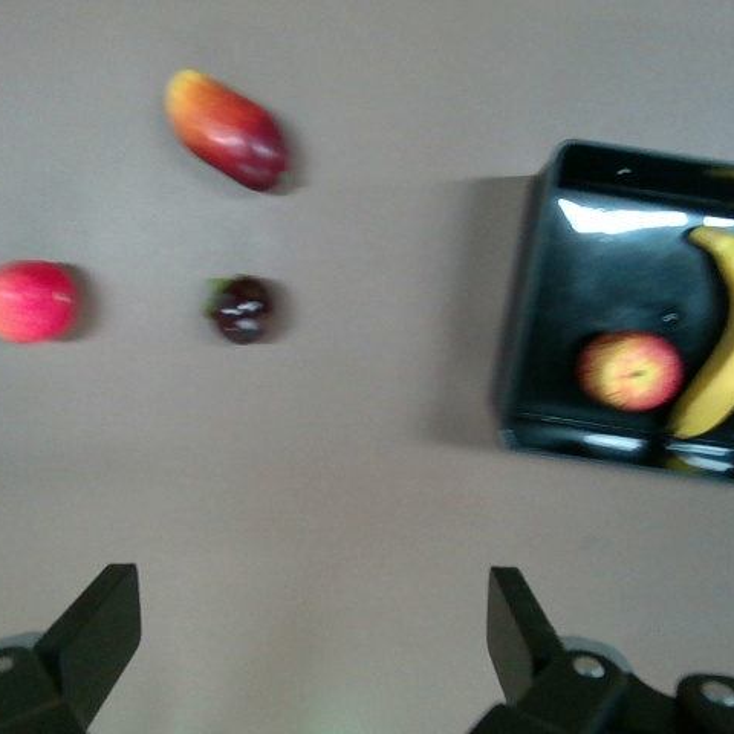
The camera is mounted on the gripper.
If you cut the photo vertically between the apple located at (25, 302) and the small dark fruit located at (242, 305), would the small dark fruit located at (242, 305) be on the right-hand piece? Yes
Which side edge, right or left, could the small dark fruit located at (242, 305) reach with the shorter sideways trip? Left
